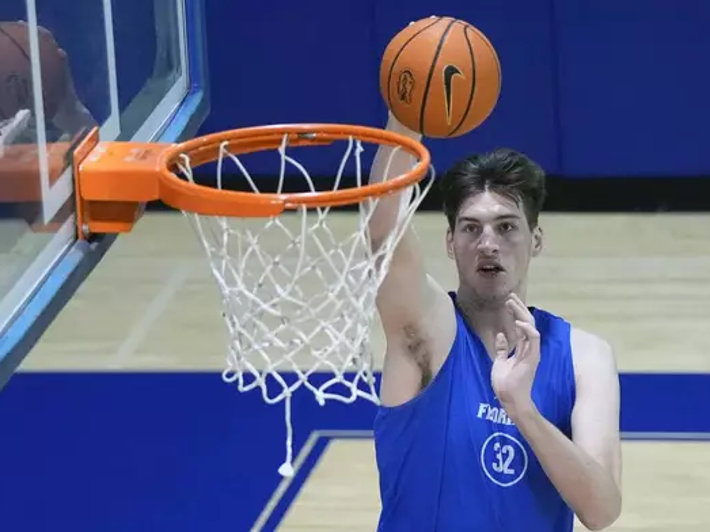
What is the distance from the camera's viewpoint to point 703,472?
11.8 m

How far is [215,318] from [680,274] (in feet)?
7.00

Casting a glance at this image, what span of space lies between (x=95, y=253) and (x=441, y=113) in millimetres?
807

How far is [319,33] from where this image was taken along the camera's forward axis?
17218 mm

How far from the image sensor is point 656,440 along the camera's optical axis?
12336 mm

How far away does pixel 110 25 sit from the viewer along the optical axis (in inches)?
330

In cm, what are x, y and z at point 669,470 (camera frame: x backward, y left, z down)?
(-1185, -108, 70)

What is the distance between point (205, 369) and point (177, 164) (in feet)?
21.2

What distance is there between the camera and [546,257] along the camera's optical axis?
1587cm

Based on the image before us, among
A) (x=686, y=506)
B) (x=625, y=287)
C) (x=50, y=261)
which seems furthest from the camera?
(x=625, y=287)

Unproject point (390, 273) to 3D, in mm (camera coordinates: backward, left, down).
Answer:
(-7227, -74, 16)

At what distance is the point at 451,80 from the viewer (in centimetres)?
709

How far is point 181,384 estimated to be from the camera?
44.1ft

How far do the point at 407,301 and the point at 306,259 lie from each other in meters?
0.38

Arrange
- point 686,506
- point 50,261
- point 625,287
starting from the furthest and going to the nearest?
point 625,287
point 686,506
point 50,261

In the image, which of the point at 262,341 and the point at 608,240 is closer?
the point at 262,341

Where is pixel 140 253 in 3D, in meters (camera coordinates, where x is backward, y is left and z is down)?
(-16.62, 1.03, -0.06)

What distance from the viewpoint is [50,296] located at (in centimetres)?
682

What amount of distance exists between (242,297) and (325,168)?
31.8 feet

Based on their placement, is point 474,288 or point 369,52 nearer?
point 474,288

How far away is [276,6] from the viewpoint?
17279 mm

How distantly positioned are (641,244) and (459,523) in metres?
8.90

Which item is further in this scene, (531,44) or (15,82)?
(531,44)
